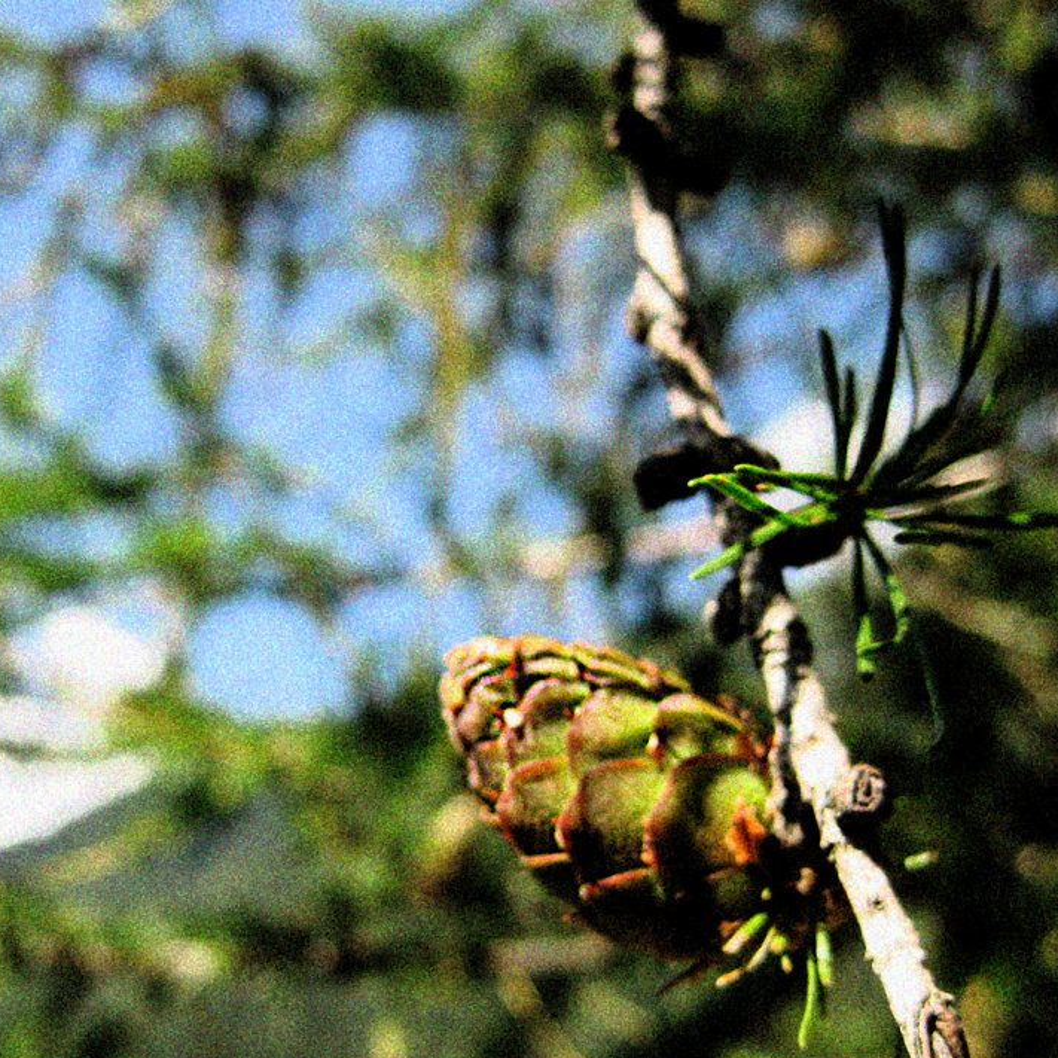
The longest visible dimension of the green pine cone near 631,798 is 34mm.
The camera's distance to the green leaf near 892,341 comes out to 85mm.
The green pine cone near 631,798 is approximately 19mm in width.
